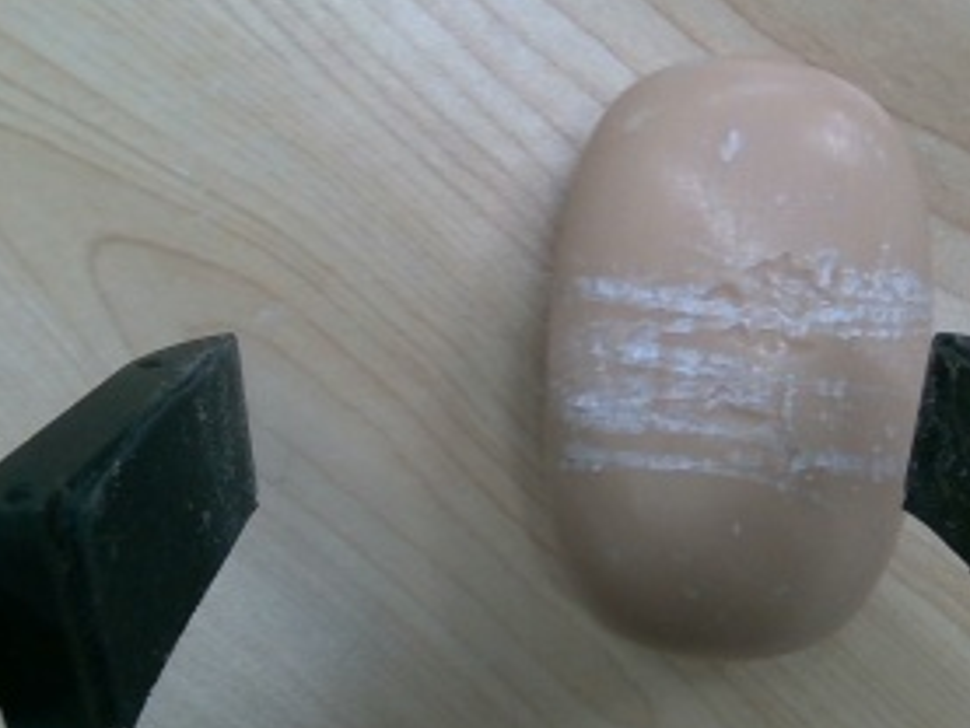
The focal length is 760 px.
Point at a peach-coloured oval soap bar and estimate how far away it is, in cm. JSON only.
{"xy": [744, 299], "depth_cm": 10.7}
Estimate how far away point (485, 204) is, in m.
0.13
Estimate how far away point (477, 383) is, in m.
0.13
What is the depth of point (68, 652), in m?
0.06
